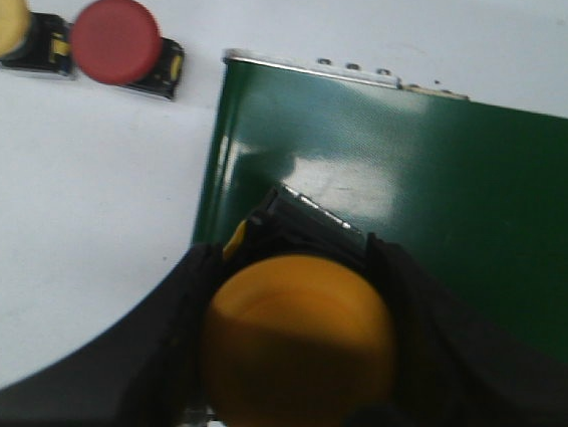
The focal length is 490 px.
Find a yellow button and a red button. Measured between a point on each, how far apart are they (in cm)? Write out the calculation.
Yellow button: pixel (0, 14), depth ≈ 21.3 cm
Red button: pixel (115, 39), depth ≈ 21.5 cm
Gap across the image ≈ 5.0 cm
Depth gap = 21.5 − 21.3 = 0.2 cm
Straight-line distance = √(gap across the image² + depth gap²) = √(5.0² + 0.2²) = 5.0 cm
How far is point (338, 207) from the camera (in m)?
0.22
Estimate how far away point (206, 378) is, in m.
0.10
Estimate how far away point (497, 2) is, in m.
0.30
